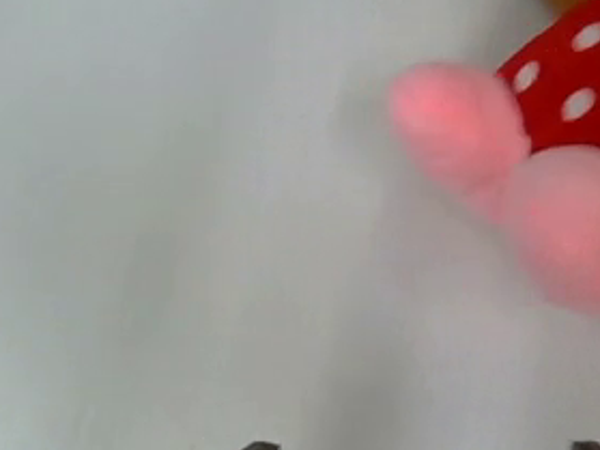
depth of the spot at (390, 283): 253 millimeters
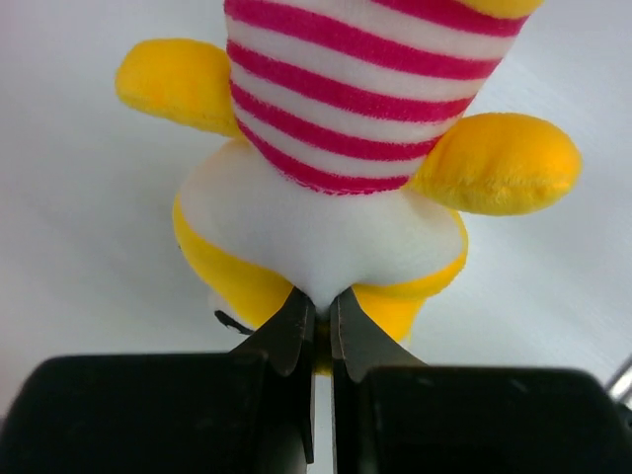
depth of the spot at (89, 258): 310 millimeters
